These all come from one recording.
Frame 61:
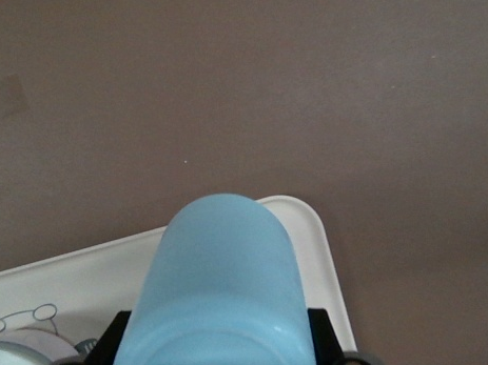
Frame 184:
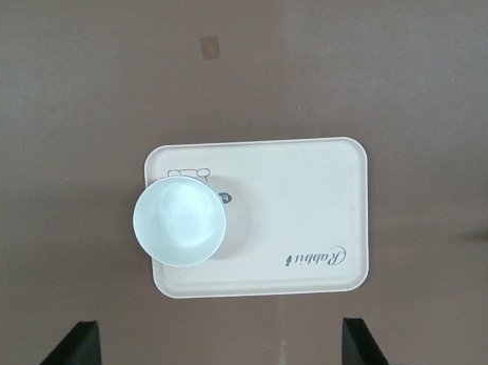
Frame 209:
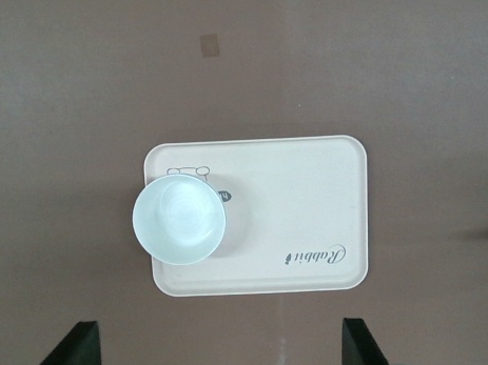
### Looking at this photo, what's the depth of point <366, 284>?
Around 59.1 centimetres

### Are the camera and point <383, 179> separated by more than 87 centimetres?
No

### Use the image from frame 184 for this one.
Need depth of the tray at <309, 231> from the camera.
Around 58.0 centimetres

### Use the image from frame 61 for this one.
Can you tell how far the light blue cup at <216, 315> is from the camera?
Around 12.1 centimetres

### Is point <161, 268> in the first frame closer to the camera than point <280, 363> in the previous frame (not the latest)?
Yes

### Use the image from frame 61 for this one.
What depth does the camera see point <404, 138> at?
Around 31.7 centimetres

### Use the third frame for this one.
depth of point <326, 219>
Around 57.7 centimetres

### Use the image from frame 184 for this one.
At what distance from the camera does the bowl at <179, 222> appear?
Around 56.6 centimetres

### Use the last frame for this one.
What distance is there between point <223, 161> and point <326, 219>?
Around 16.6 centimetres

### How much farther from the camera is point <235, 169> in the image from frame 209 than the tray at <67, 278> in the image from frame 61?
25.1 centimetres

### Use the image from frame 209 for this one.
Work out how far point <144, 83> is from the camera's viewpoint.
Around 55.6 centimetres

